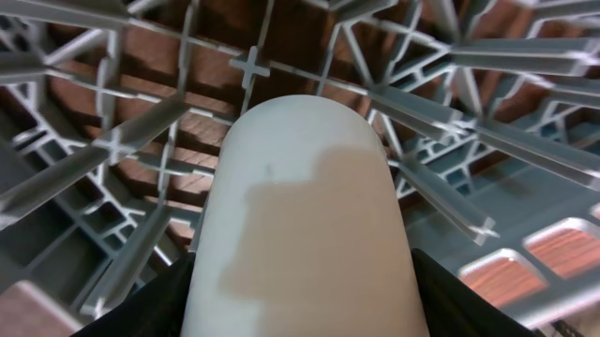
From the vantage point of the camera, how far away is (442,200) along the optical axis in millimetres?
155

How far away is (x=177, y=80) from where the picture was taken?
0.176m

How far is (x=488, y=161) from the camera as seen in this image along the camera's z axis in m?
0.216

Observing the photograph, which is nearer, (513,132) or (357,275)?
(357,275)

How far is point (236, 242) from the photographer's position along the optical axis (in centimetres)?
7.4

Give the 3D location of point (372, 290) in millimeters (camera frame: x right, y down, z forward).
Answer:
(17, 28, 68)

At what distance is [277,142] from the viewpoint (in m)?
0.089

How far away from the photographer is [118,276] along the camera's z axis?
145mm

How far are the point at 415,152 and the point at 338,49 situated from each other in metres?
0.081

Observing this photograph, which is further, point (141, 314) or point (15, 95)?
point (15, 95)

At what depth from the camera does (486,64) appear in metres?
0.156

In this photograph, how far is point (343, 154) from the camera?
88 mm

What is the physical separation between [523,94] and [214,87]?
0.199 m

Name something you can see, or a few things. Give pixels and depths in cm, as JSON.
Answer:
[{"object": "cup", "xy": [300, 225], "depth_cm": 7.3}]

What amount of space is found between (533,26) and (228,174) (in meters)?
0.206

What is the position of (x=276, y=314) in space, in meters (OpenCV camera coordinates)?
(-0.004, 0.030, 0.062)

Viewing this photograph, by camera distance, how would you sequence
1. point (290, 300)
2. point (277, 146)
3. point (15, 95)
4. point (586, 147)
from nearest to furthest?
point (290, 300) < point (277, 146) < point (15, 95) < point (586, 147)

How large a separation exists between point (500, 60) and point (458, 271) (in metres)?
0.115
